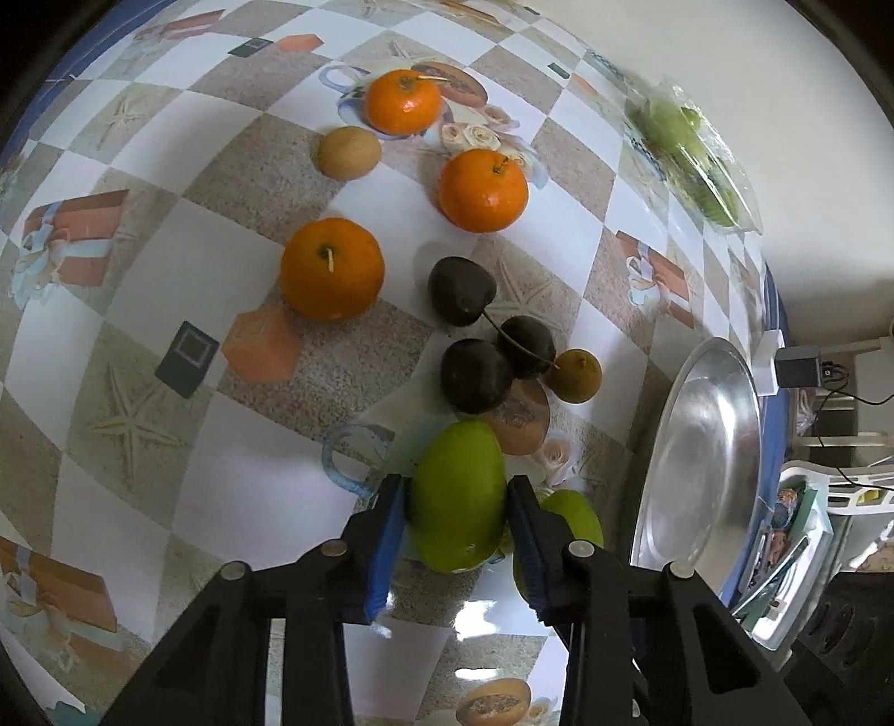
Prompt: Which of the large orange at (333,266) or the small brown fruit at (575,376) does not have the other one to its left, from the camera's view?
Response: The large orange

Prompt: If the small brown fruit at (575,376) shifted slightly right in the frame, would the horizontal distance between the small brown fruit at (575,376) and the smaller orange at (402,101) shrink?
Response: No

